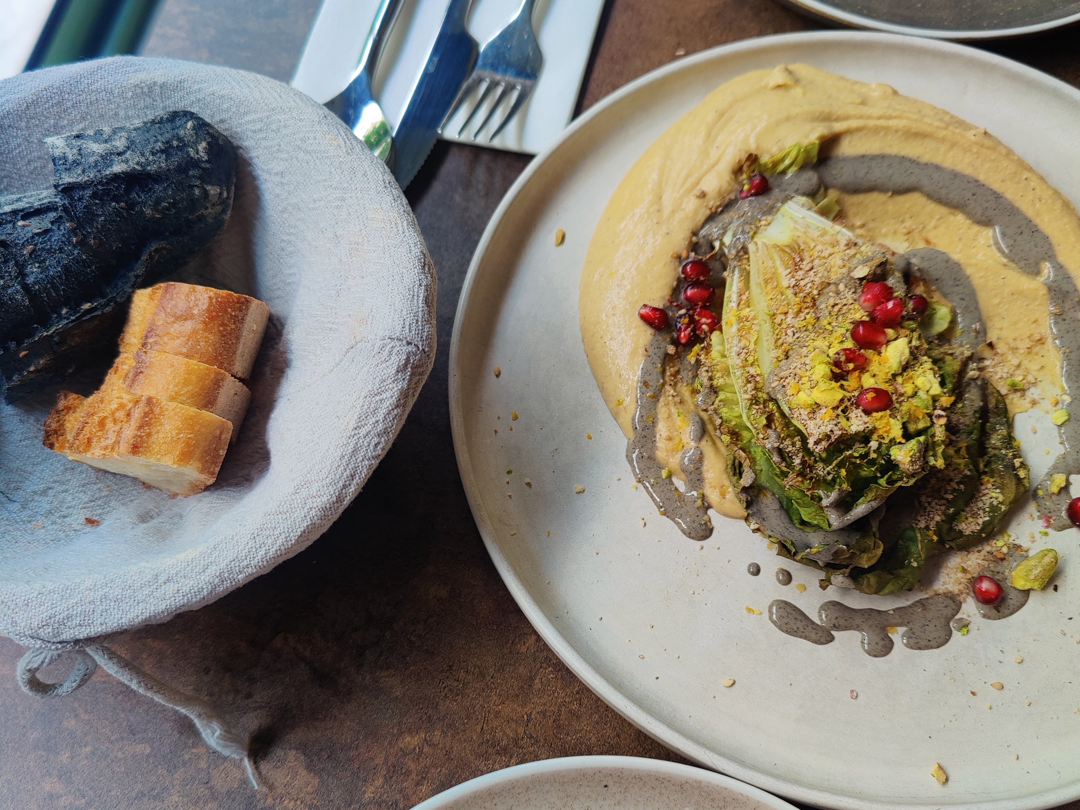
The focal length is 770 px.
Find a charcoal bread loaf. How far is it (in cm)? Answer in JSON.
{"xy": [146, 186], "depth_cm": 24.6}
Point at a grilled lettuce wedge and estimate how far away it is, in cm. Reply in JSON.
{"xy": [822, 419], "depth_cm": 26.7}
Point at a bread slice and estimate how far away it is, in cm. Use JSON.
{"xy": [142, 439], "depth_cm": 23.5}
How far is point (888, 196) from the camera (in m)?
0.32
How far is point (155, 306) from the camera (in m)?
0.25
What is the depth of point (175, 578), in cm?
22.3
